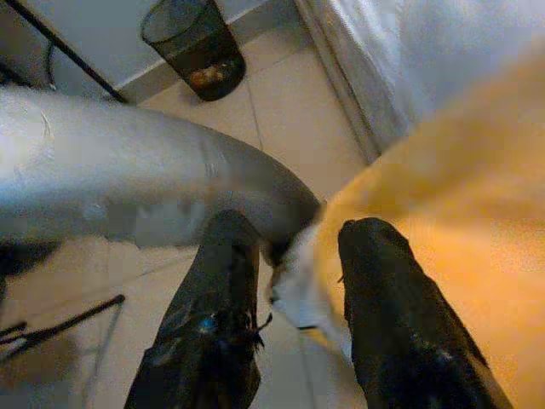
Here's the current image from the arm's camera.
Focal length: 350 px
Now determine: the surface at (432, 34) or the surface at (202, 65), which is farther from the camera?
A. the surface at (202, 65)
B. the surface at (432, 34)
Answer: A.
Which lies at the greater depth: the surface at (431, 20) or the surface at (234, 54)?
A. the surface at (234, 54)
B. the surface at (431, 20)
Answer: A.
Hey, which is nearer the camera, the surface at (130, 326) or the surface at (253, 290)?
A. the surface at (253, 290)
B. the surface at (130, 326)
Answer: A.
